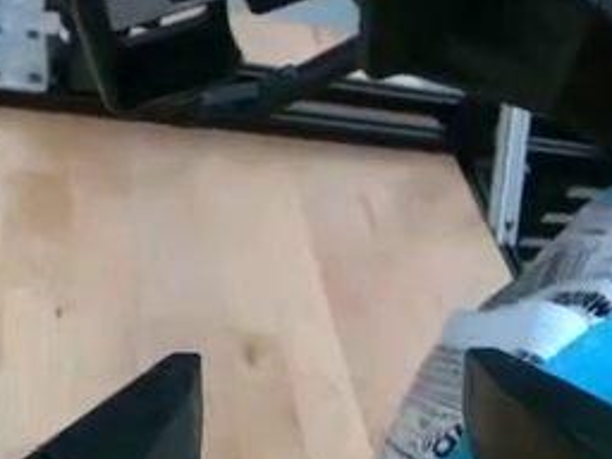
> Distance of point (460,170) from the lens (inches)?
Point (460,170) appears at a camera distance of 29.9 in.
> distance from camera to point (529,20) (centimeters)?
Relative to the camera, point (529,20) sits at a depth of 14.3 cm.
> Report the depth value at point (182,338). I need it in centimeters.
Along the camera's viewing axis, point (182,338) is 51.9 cm out.
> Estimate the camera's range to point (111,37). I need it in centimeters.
Looking through the camera, point (111,37) is about 14.6 cm away.
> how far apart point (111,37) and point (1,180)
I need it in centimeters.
Taking depth into account, point (111,37) and point (1,180) are 44.1 cm apart.
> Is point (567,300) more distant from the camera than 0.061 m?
yes
